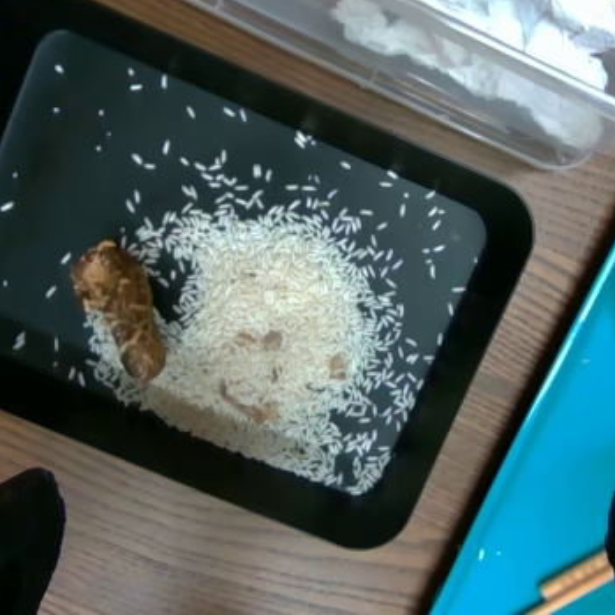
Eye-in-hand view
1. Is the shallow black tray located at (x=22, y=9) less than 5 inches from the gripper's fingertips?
No.
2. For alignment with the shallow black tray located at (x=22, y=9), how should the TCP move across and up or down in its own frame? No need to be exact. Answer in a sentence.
To center the shallow black tray located at (x=22, y=9) on the tool axis, the gripper moves 6 inches left and 3 inches up.
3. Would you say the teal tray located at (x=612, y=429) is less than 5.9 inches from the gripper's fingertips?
No.
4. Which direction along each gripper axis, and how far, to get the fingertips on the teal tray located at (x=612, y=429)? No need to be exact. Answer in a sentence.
The TCP reaches the teal tray located at (x=612, y=429) after a tool-frame translation of 6 inches right, 5 inches down and 7 inches forward.
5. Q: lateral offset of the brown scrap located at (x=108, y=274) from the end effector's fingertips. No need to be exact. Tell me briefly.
For the brown scrap located at (x=108, y=274): 4 inches left.
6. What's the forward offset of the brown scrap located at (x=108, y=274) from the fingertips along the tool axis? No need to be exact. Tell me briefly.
Approximately 7 inches.
